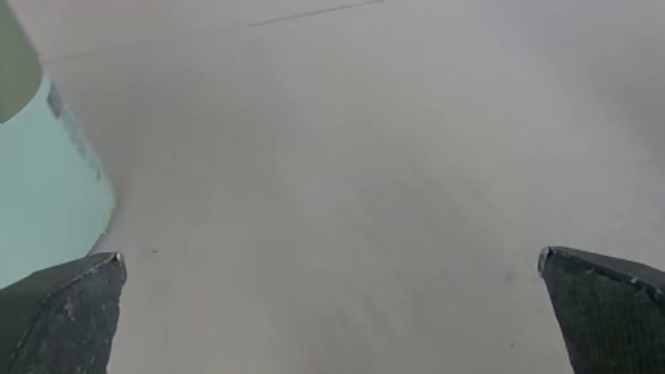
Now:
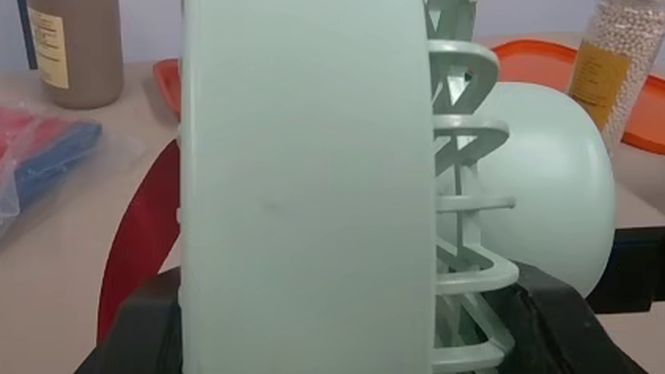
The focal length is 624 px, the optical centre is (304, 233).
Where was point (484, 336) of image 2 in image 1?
out of view
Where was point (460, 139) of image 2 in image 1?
out of view
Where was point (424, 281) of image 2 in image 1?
out of view
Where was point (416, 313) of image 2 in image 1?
out of view
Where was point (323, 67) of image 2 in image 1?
out of view
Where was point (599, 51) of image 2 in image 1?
out of view
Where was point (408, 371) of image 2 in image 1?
out of view
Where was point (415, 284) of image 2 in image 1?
out of view
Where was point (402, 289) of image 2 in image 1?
out of view
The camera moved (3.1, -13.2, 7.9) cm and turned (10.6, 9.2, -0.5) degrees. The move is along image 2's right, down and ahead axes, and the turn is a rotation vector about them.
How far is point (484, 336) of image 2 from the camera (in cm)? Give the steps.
In image 1: out of view, so can't triangulate
Estimated depth ≈ 7.4 cm
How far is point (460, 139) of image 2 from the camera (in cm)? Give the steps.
In image 1: out of view, so can't triangulate
Estimated depth ≈ 7.8 cm
